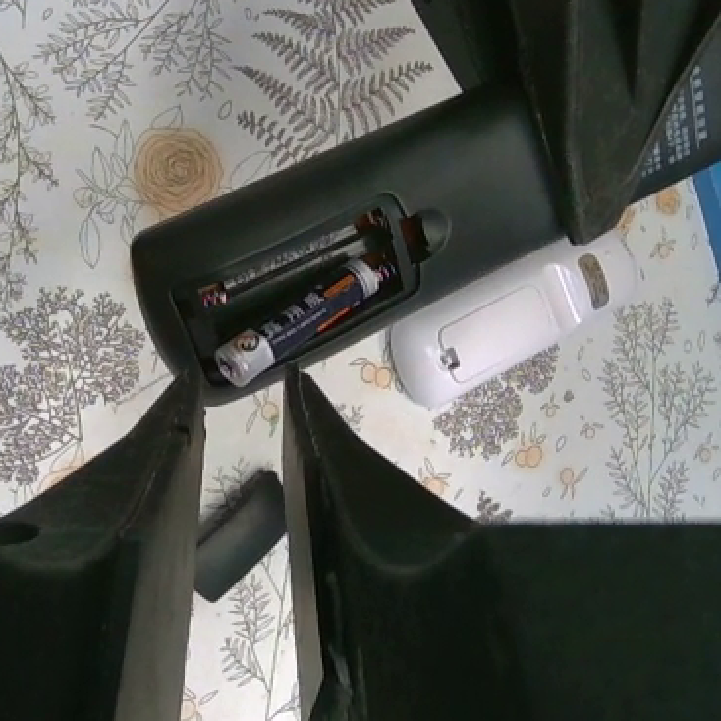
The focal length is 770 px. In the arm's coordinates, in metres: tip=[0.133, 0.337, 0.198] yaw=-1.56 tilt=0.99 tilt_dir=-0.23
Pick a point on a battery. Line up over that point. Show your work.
Battery: at (260, 348)
Going straight down, the gripper lands at: (98, 365)
Error right in the image ≈ 0.010 m
Error up in the image ≈ 0.008 m
Image right, in the arm's axes = (cos(yaw), sin(yaw)) = (cos(-1.56), sin(-1.56)) = (0.011, -1.000)
Image up, in the arm's axes = (-sin(yaw), cos(yaw)) = (1.000, 0.011)
Move = error right × image right + error up × image up = 0.010 × (0.011, -1.000) + 0.008 × (1.000, 0.011) = (0.008, -0.010) m
Target = tip + move = (0.133, 0.337) + (0.008, -0.010) = (0.141, 0.327) m
Distance to move = √(0.008² + (-0.010)²) = 0.013 m
Already lined up (within 0.02 m)? 0.013 < 0.02, so yes
